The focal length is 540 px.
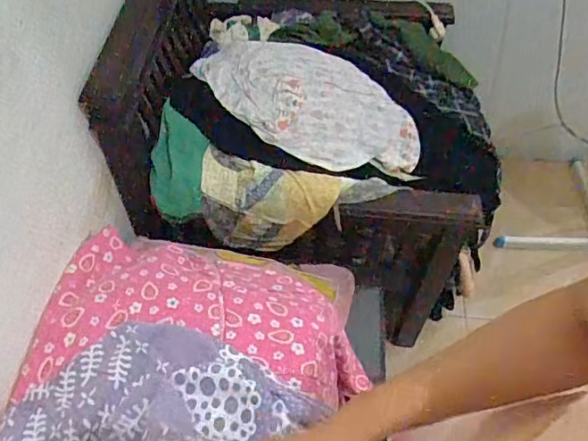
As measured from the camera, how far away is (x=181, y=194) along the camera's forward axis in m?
0.96

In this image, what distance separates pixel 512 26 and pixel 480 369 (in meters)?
1.08

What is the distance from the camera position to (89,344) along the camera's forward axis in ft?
2.28

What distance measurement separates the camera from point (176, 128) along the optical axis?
0.98 meters

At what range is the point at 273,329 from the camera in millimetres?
732

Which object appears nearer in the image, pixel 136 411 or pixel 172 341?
pixel 136 411

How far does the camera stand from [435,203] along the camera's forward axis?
3.187 ft

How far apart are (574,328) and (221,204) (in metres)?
0.65

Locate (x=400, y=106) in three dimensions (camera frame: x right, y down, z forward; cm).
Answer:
(22.3, -24.0, 114.5)

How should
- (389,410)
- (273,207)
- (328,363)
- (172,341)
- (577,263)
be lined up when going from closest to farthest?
(389,410) → (172,341) → (328,363) → (273,207) → (577,263)

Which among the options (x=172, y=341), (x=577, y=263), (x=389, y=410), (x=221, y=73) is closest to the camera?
(x=389, y=410)

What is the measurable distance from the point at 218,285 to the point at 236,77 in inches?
18.08

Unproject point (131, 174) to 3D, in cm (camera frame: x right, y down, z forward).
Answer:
(-29.1, -8.2, 94.9)

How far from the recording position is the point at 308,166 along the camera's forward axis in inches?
40.59

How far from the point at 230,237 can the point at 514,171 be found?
1038 millimetres

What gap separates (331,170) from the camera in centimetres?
104.3

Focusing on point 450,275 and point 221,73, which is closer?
point 221,73

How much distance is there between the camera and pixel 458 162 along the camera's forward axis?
115.2 centimetres

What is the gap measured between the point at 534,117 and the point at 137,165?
1142mm

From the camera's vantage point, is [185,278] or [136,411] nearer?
[136,411]

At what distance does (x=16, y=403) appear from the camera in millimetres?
642

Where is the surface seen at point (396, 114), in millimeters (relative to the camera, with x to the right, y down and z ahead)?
(213, -221, 1133)

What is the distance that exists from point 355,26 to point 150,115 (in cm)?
50.7
